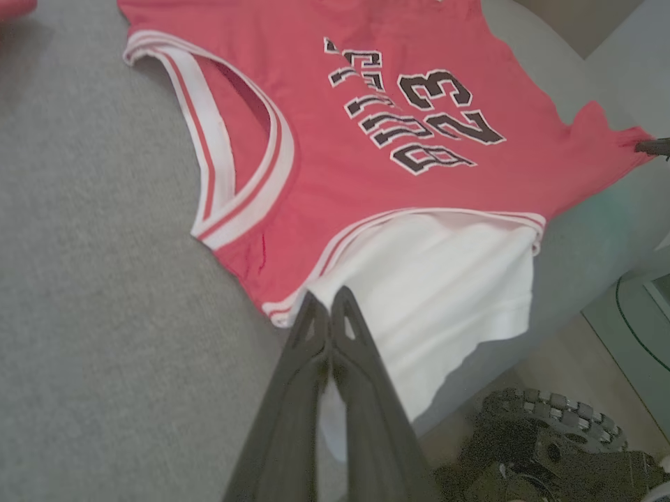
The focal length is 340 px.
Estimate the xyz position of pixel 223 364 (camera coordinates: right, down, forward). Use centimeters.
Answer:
(-5.6, 5.8, 16.8)

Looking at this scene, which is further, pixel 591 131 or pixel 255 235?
pixel 591 131

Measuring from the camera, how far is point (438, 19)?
15.70 inches

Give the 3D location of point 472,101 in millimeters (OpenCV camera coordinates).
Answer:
(131, -143, 331)

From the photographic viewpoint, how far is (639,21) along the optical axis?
0.773m

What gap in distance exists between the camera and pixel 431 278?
136mm

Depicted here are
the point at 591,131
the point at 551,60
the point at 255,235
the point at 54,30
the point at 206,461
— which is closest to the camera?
the point at 206,461

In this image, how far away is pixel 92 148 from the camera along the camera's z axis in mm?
184

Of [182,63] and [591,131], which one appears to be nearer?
[182,63]

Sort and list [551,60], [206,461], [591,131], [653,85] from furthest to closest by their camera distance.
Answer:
1. [653,85]
2. [551,60]
3. [591,131]
4. [206,461]

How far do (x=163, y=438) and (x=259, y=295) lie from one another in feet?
0.260

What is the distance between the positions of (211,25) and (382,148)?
15.5cm

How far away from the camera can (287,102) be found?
242 millimetres

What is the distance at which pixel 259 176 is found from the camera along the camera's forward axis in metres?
0.200

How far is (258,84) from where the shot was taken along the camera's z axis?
238 millimetres

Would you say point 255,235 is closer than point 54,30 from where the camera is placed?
Yes

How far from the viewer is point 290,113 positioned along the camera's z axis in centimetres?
23.8

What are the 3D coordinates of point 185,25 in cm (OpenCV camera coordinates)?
(-10.6, -16.0, 24.0)

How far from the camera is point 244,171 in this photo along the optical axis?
20.7 centimetres

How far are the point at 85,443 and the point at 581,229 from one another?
429 mm

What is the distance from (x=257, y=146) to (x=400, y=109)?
133 millimetres

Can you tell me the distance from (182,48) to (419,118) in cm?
18.3

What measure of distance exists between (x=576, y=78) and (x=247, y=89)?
1.717 ft
